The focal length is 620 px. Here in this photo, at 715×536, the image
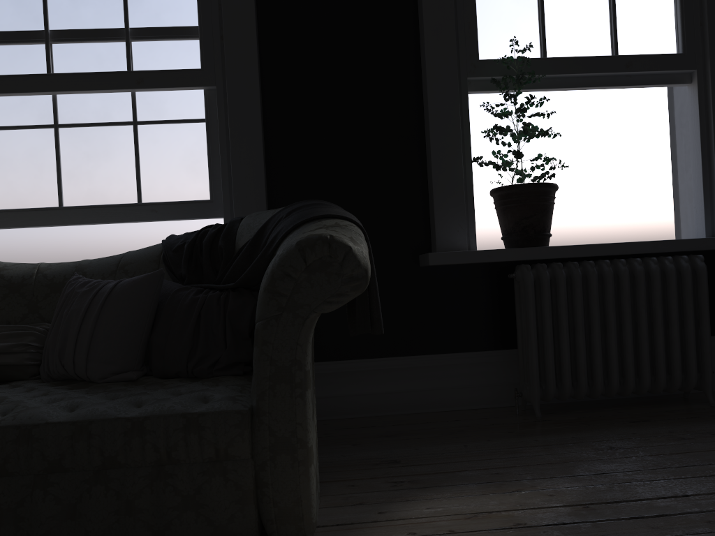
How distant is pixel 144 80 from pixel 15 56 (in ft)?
2.31

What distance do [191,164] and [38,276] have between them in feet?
3.43

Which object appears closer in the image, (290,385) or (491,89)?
(290,385)

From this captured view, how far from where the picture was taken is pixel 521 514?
2018mm

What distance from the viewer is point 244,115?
3397 mm

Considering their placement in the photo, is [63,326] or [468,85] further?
[468,85]

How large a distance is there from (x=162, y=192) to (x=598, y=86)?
2595 millimetres

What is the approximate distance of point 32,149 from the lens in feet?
11.2

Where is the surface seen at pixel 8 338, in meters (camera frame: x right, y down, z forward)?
(-1.47, 0.25, 2.61)

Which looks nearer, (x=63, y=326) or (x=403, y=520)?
(x=403, y=520)

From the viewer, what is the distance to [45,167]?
3428 mm

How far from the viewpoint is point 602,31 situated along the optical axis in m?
3.60

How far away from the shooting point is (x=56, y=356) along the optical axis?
2.45 meters

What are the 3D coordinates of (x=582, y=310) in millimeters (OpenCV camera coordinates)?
(1194, 162, 3282)

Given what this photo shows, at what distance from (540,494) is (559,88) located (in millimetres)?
2422

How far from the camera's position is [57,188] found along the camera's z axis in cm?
343

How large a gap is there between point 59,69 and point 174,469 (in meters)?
2.53

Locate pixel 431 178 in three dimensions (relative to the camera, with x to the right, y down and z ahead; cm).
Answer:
(42, -58, 350)

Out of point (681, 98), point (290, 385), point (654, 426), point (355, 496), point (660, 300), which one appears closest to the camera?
point (290, 385)

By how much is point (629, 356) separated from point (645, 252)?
1.91 ft

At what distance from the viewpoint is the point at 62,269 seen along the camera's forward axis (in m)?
2.89

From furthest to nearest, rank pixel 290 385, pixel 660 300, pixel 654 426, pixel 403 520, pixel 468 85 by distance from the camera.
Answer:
1. pixel 468 85
2. pixel 660 300
3. pixel 654 426
4. pixel 403 520
5. pixel 290 385

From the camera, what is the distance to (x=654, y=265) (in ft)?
10.9
